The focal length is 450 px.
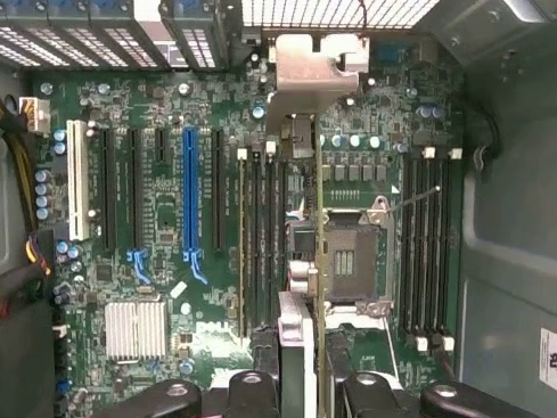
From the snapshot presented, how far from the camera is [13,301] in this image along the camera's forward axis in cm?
28.3

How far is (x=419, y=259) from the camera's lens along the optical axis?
0.347 metres

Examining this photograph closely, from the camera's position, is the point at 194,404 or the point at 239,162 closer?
the point at 194,404

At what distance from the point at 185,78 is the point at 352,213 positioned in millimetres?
161

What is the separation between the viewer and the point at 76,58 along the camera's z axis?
29.3 centimetres

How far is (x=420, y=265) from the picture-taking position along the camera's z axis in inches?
13.68

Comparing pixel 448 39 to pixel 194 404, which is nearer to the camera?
pixel 194 404

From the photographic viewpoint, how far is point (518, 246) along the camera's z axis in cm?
27.9

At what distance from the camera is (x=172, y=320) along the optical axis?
1.118 feet

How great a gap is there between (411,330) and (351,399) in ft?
0.876

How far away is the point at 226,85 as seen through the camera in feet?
1.092

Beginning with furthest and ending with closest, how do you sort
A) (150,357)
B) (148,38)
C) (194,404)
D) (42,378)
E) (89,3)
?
1. (150,357)
2. (42,378)
3. (148,38)
4. (89,3)
5. (194,404)

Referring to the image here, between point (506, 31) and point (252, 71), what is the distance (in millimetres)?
171

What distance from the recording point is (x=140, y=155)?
0.332 m

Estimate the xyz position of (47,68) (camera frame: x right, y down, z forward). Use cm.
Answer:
(-16.7, -10.1, 32.0)

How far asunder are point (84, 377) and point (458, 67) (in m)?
0.371

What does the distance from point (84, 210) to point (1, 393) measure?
12.9 cm

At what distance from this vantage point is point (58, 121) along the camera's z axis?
0.328 metres

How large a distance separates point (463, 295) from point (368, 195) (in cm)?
10.8

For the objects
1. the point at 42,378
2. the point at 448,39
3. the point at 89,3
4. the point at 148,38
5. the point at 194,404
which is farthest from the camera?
the point at 42,378

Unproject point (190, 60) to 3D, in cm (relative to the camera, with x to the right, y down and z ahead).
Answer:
(-6.0, -10.1, 30.5)

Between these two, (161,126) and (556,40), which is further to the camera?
(161,126)

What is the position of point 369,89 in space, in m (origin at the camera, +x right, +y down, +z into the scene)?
(0.068, -0.090, 0.338)
